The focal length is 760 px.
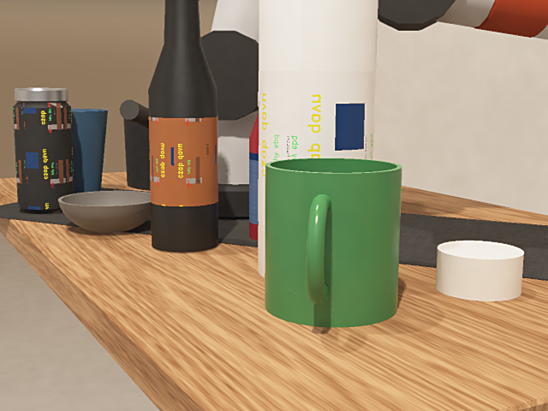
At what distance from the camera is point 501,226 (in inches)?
30.51

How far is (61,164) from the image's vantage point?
0.825 meters

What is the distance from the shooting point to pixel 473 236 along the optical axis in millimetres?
724

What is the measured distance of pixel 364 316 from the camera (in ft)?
1.522

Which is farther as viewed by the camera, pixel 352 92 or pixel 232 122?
pixel 232 122

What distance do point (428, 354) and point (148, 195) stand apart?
43.1 cm

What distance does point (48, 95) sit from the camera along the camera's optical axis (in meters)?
0.807

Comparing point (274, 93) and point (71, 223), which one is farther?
point (71, 223)

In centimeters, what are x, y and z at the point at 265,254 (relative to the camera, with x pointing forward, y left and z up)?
(49.1, 0.5, -3.2)

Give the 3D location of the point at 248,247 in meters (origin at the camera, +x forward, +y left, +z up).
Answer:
(0.675, 0.023, -0.038)

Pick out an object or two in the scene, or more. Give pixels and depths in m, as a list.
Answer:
- cylinder [479,271]: 0.515 m
- mug [347,241]: 0.452 m

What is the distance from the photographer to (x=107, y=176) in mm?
1148

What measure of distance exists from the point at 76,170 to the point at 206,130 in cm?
30.5

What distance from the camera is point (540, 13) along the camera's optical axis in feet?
2.261

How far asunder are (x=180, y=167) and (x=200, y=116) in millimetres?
47

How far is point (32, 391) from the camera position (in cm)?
235.4

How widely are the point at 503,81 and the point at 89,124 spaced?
1.988 feet

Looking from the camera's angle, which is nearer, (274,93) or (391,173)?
(391,173)
